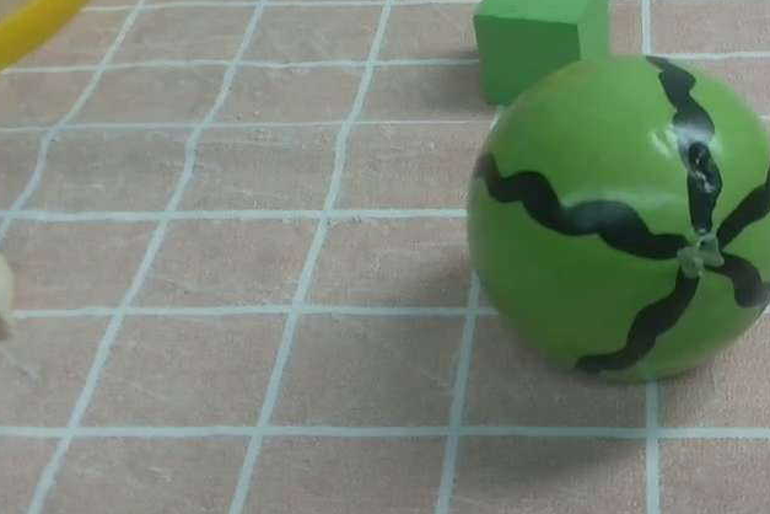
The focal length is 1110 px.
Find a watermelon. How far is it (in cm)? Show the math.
Position in the image: (630, 185)
Opposite edges: (629, 55), (629, 380)
Span in pixels = 380 − 55 = 325 px
Actual span ≈ 7.3 cm
Distance from the camera = focal length × actual span / span in pixels = 1110 × 7.3 / 325 = 24.9 cm
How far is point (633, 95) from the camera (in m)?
0.24
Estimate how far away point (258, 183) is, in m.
0.34
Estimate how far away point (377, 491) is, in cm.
25.9
